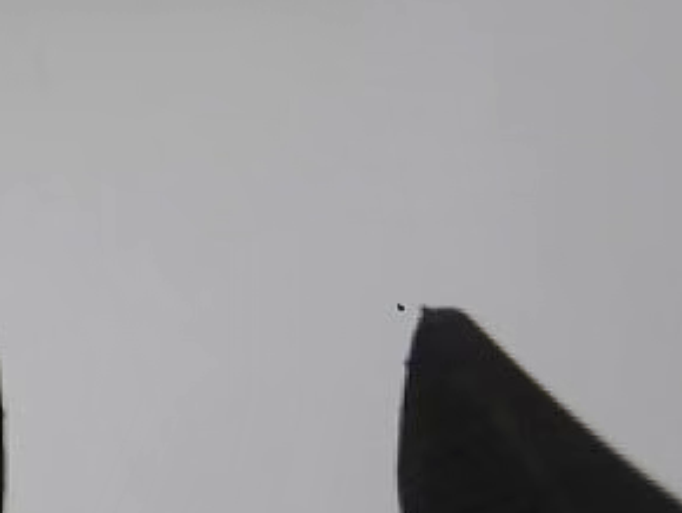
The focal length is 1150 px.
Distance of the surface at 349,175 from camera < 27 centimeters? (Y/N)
N.
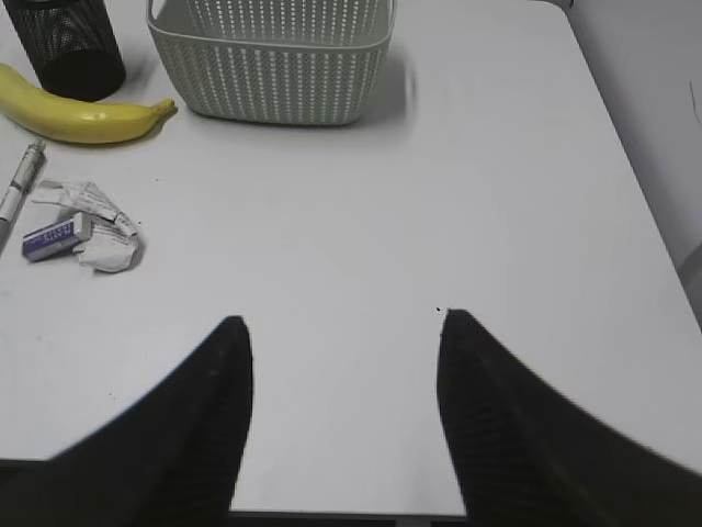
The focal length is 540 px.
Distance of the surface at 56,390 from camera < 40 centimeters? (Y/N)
Y.
